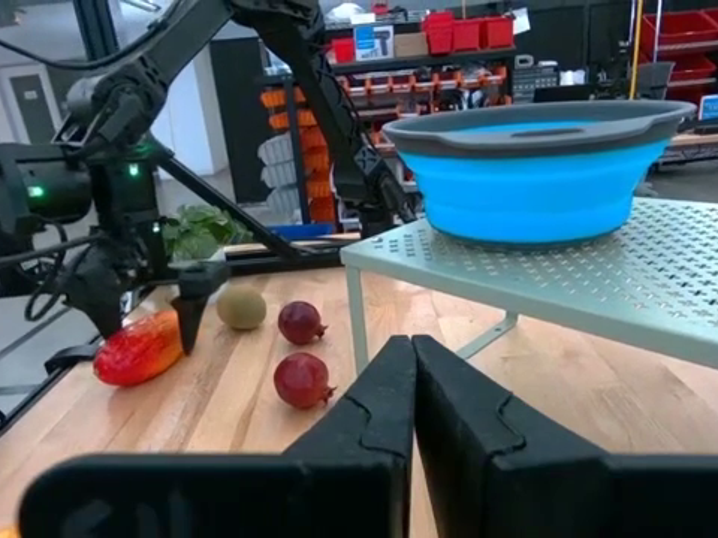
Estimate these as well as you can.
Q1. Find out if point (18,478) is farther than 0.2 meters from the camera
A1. yes

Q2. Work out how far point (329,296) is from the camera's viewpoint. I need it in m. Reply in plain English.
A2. Looking through the camera, point (329,296) is about 0.659 meters away.

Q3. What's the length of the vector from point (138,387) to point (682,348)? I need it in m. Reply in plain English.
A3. The estimated distance from point (682,348) to point (138,387) is 0.468 meters.

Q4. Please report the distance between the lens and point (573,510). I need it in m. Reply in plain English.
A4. The range from the camera to point (573,510) is 0.039 meters.

